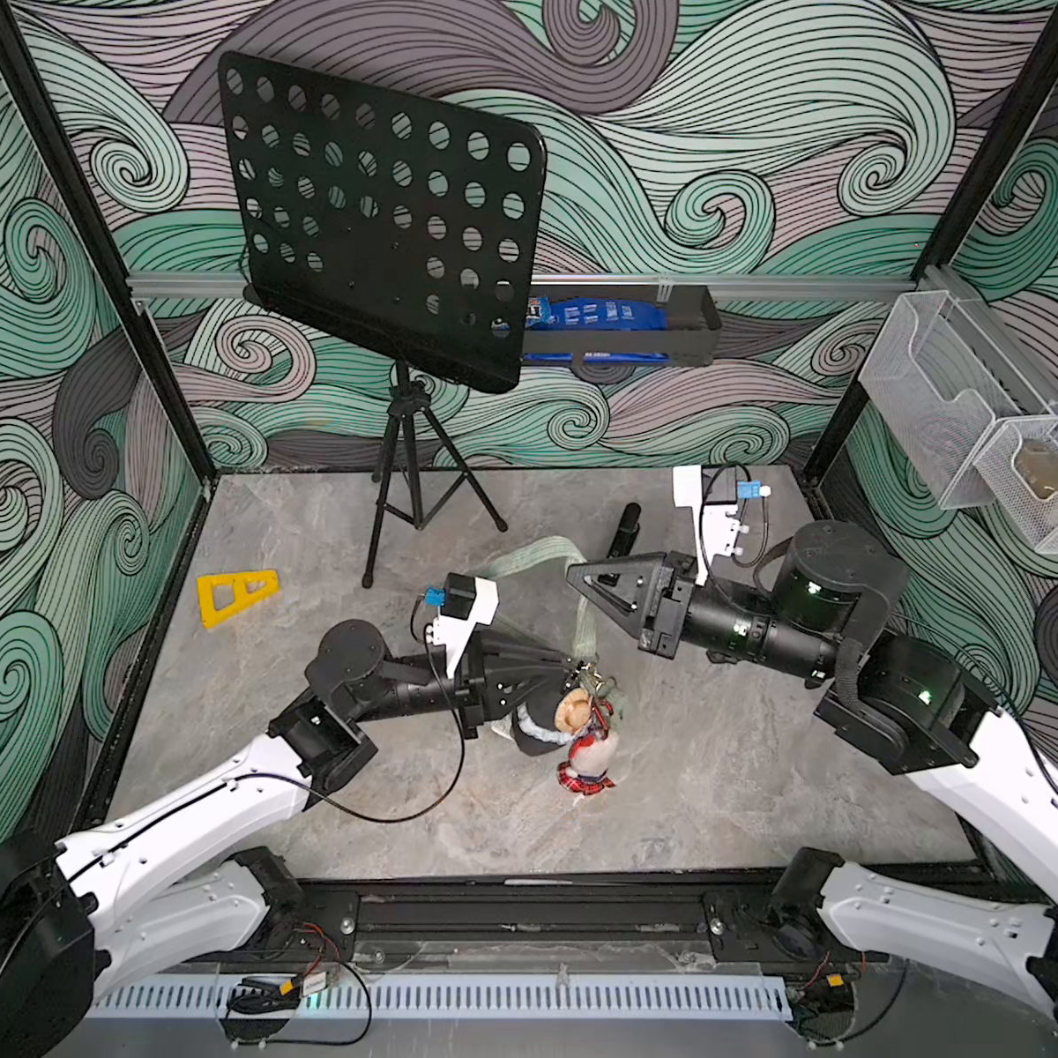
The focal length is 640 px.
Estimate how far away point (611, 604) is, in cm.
51.9
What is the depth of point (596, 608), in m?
1.037
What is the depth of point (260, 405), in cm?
116.0
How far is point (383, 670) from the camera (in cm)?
52.9
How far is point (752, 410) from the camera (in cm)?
117.7
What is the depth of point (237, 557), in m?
1.112
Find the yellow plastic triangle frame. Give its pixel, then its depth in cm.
(227, 595), 103.7 cm
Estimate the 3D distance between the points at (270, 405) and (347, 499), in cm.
21.8
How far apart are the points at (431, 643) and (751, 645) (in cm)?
27.2
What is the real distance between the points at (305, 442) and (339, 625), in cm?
77.9
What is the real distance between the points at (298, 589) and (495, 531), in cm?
35.1
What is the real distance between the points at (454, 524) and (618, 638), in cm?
35.7
